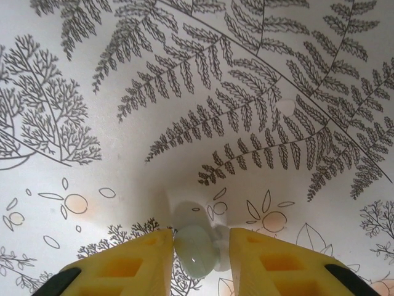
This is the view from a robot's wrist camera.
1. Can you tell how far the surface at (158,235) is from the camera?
Roughly 8.4 cm
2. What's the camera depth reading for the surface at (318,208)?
Roughly 10.1 cm
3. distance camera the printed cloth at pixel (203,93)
Roughly 8.4 cm
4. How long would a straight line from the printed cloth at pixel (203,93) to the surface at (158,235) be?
Roughly 5.2 cm
